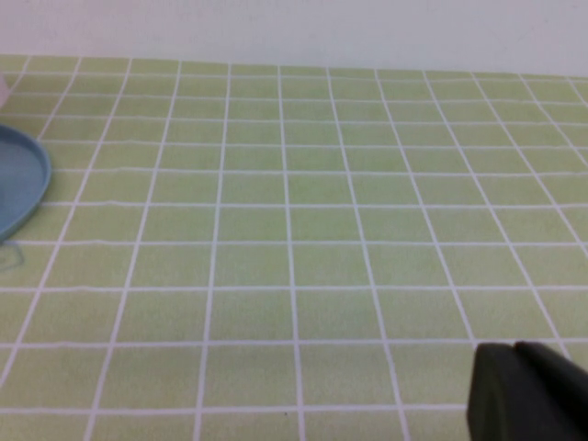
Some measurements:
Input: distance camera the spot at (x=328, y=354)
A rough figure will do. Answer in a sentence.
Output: Judging by eye, the spot at (x=328, y=354) is 301 mm from the camera.
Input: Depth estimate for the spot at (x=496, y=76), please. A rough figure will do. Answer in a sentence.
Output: The spot at (x=496, y=76) is at a depth of 569 mm.
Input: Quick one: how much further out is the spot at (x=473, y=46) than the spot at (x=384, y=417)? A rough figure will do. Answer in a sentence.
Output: In this image, the spot at (x=473, y=46) is behind the spot at (x=384, y=417) by roughly 281 mm.
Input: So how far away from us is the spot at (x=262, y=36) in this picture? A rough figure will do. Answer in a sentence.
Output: From the lens, the spot at (x=262, y=36) is about 544 mm away.
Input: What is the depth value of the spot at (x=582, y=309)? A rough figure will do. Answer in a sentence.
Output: The scene depth at the spot at (x=582, y=309) is 339 mm.
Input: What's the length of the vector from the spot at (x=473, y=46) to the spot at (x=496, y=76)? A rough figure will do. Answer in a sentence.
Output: Measured in 3D, the distance from the spot at (x=473, y=46) to the spot at (x=496, y=76) is 41 mm.
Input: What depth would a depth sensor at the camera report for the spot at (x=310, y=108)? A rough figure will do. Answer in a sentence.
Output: From where the picture was taken, the spot at (x=310, y=108) is about 509 mm away.
